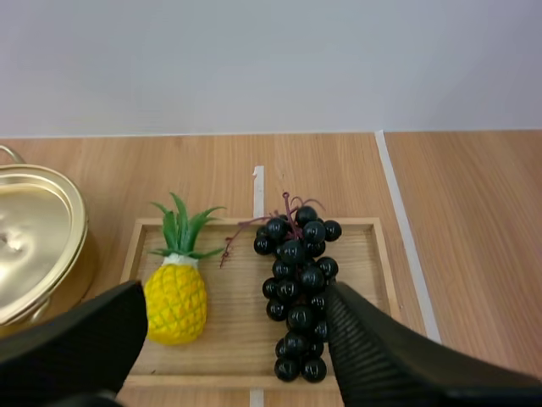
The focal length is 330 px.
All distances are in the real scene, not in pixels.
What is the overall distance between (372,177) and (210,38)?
9.56 inches

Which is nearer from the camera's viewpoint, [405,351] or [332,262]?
[405,351]

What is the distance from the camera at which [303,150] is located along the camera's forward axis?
0.436 metres

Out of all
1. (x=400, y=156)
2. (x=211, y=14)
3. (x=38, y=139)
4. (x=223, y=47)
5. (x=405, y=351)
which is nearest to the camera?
(x=405, y=351)

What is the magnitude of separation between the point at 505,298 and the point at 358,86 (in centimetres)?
27.5

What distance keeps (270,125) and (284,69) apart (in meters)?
0.087

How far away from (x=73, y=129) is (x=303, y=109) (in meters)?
0.313

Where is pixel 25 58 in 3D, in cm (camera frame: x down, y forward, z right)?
(-16.1, 35.6, -27.0)

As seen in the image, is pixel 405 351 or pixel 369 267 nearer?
pixel 405 351

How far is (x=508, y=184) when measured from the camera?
0.399m

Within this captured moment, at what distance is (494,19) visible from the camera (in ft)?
1.072

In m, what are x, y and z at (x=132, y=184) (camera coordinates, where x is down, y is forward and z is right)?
(-0.027, 0.410, -0.176)

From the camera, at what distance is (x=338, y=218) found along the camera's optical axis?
353 mm

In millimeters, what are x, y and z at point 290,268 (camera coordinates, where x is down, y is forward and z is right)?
(55, 291, 15)

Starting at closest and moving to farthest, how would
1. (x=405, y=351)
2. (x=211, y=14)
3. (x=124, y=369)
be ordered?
(x=405, y=351)
(x=124, y=369)
(x=211, y=14)

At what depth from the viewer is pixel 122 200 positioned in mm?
397

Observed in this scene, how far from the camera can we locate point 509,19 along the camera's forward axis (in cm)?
32.6

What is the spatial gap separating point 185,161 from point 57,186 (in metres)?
0.151

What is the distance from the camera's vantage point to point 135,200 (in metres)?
0.396

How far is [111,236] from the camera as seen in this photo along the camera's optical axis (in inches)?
14.57

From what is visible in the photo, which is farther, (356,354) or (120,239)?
(120,239)

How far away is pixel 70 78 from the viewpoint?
0.378 metres

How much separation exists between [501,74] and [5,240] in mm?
539
